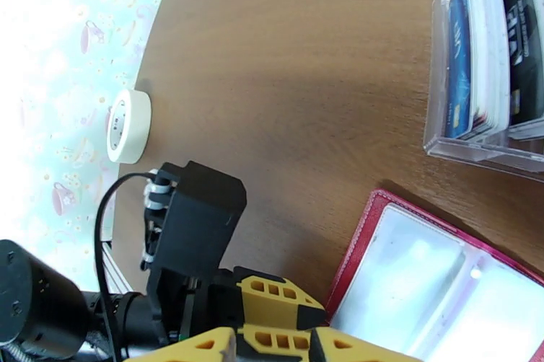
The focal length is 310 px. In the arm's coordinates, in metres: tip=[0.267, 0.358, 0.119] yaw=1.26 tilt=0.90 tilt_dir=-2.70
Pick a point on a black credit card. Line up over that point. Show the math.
Black credit card: pixel (527, 84)
Where the gripper would land: (402, 275)
Gap right in the image ≈ 0.082 m
Gap up in the image ≈ 0.083 m
Image right, in the arm's axes = (cos(yaw), sin(yaw)) = (cos(1.26), sin(1.26)) = (0.306, 0.952)
Image up, in the arm's axes = (-sin(yaw), cos(yaw)) = (-0.952, 0.306)
Move = gap right × image right + gap up × image up = 0.082 × (0.306, 0.952) + 0.083 × (-0.952, 0.306) = (-0.054, 0.103) m
New position = tip + move = (0.267, 0.358) + (-0.054, 0.103) = (0.213, 0.461) m
Distance to move = √((-0.054)² + 0.103²) = 0.116 m
Already lined up (within 0.02 m)? 0.116 ≥ 0.02, so no
